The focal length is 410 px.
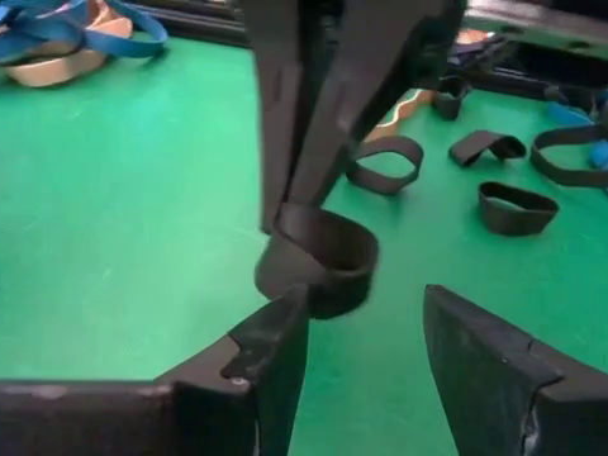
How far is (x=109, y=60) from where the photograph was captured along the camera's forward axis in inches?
14.47

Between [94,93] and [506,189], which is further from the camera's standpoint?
[94,93]

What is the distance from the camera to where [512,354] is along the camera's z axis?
0.210 feet

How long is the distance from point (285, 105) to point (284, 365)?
7.5 cm

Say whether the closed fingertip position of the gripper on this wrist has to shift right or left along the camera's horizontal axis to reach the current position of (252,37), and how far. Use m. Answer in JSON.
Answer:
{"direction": "left", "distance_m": 0.032}

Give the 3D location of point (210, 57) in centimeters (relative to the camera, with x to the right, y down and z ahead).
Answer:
(-8.7, -16.0, 39.0)

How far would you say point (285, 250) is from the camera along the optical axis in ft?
0.39

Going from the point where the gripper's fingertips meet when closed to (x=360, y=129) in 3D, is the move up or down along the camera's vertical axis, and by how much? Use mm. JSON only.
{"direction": "up", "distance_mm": 48}

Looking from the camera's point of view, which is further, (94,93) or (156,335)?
(94,93)

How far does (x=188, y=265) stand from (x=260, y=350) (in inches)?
6.10

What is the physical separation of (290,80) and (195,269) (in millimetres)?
125

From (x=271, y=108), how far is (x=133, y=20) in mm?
357

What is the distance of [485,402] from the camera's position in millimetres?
70

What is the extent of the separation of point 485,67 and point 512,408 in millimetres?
402

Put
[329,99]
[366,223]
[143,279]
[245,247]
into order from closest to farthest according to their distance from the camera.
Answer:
[329,99] → [143,279] → [245,247] → [366,223]

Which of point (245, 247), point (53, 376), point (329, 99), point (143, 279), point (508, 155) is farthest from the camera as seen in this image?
point (508, 155)

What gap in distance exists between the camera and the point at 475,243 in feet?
0.79

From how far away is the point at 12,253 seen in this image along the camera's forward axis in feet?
0.69

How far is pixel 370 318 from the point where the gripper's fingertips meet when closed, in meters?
0.09

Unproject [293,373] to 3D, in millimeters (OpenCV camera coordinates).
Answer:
(-2, 28, 79)

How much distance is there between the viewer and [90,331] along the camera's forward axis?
0.599 ft

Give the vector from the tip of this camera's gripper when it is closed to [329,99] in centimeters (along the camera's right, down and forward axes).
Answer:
(-1.0, -5.6, 0.5)

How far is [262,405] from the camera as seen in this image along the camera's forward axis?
59 millimetres

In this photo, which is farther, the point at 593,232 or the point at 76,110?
the point at 76,110

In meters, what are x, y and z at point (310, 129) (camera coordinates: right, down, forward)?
(0.002, -0.028, 0.117)

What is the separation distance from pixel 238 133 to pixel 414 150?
0.13 metres

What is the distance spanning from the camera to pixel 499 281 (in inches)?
8.71
